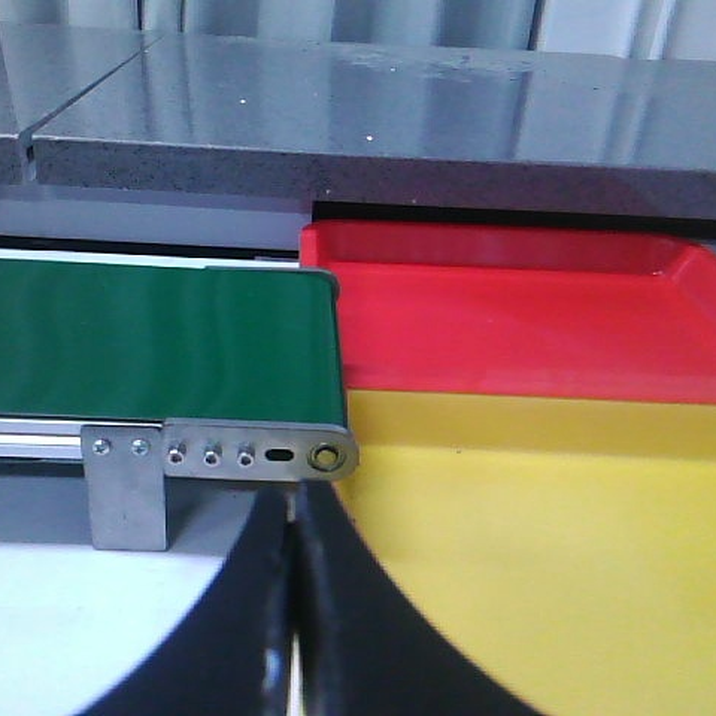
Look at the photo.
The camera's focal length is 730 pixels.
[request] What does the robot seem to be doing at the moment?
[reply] No clear task is under way, as the gripper is empty and the belt and trays in view hold nothing.
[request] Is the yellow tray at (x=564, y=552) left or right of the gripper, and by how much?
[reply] The lateral move that lines the hand up with the yellow tray at (x=564, y=552) is 4.8 in to the right.
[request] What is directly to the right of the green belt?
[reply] A red tray
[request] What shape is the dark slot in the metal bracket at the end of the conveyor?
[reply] A rounded oblong
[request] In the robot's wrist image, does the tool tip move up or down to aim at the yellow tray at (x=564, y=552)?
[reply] In the gripper's camera frame, the direction toward the yellow tray at (x=564, y=552) is down.
